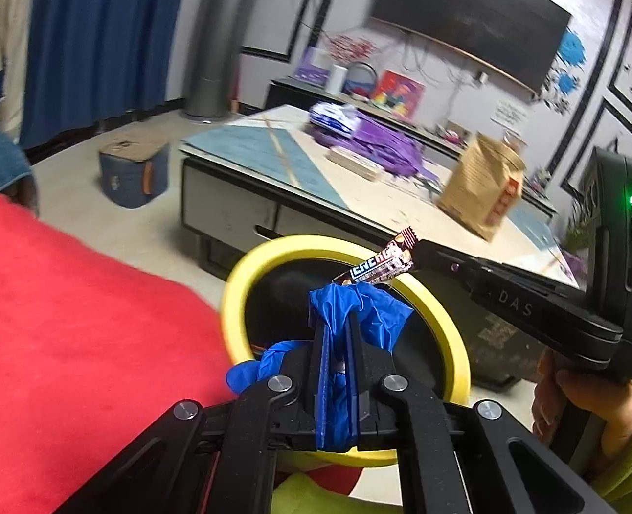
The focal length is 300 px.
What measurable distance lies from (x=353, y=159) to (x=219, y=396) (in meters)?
0.746

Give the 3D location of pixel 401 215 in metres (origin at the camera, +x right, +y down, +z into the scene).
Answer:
(0.201, -0.098, 0.690)

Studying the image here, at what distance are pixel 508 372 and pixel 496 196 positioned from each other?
54.5 cm

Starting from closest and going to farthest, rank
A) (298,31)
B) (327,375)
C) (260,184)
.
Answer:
(327,375) → (260,184) → (298,31)

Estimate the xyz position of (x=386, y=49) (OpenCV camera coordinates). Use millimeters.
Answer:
(448, -1384, 1625)

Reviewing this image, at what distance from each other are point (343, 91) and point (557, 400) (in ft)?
6.860

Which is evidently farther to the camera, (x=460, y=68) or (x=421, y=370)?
(x=460, y=68)

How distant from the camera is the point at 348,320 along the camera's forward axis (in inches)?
4.43

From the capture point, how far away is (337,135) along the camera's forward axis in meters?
0.918

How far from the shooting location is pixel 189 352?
16.7 centimetres

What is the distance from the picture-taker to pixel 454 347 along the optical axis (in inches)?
12.31

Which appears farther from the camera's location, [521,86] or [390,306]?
[521,86]

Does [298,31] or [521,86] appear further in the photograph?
[298,31]

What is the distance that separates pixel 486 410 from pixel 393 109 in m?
2.032

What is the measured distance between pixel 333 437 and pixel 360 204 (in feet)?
2.071

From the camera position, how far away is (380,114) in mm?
1593

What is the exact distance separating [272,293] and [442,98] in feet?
6.354

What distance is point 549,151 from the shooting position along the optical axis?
1535 millimetres

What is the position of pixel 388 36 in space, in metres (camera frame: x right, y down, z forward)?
(0.457, -1.467, 1.569)

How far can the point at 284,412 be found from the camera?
70mm

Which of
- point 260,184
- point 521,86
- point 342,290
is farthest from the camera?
point 521,86

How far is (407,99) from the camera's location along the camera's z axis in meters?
1.737

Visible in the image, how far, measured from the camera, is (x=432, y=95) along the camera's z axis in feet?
5.547
